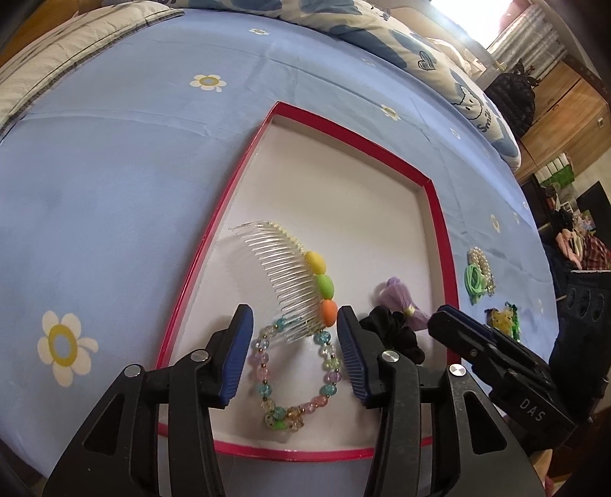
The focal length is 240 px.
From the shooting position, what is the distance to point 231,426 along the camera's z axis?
0.103 m

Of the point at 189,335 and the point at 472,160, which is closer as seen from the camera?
the point at 189,335

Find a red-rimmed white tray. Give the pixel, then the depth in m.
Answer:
[435,214], 0.234 m

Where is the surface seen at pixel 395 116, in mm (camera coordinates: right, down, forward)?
(187, -252, 358)

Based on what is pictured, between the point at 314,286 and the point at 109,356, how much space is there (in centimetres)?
13.7

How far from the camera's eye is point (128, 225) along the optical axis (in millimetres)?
130

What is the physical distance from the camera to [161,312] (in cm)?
11.8

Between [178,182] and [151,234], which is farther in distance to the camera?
[178,182]

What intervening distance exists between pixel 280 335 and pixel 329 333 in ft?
0.110

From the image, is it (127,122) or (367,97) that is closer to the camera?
(127,122)

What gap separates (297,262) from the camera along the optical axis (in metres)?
0.156

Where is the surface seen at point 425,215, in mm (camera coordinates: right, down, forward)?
(157, -44, 249)

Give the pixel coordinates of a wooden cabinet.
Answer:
(565, 111)

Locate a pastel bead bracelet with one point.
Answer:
(296, 377)

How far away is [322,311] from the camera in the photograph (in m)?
0.147

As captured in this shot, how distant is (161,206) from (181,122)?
101 millimetres

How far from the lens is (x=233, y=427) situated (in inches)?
4.05

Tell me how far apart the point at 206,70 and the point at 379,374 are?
1.195ft

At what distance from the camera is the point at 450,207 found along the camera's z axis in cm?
29.8

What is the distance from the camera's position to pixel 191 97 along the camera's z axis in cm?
20.2
